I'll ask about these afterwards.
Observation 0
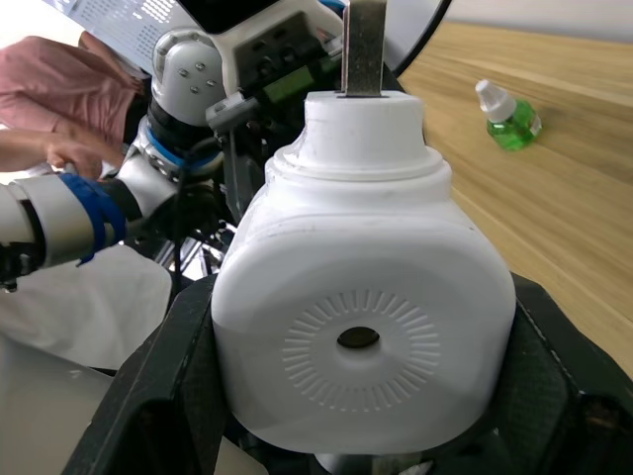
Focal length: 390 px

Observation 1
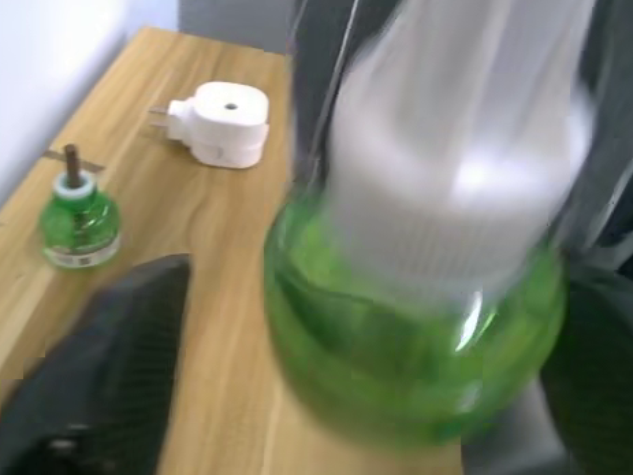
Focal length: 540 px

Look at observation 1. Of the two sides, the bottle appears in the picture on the left.
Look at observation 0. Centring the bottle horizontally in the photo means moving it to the left.
